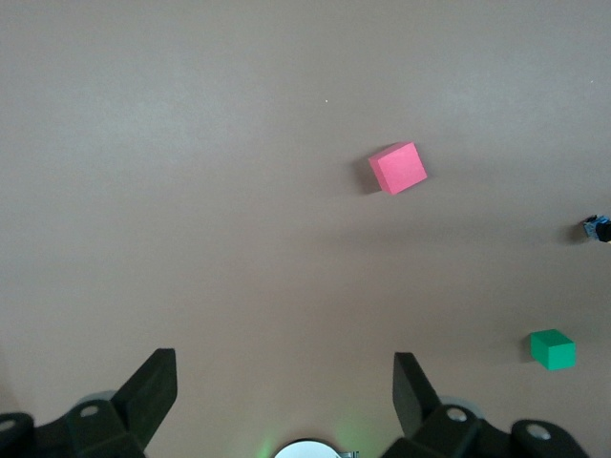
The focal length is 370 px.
Does the pink cube fit in 0.04 meters of space side to side?
1. Yes
2. No
2. No
distance from camera to the pink cube?
1. 0.28 meters
2. 0.55 meters
2. 0.55 meters
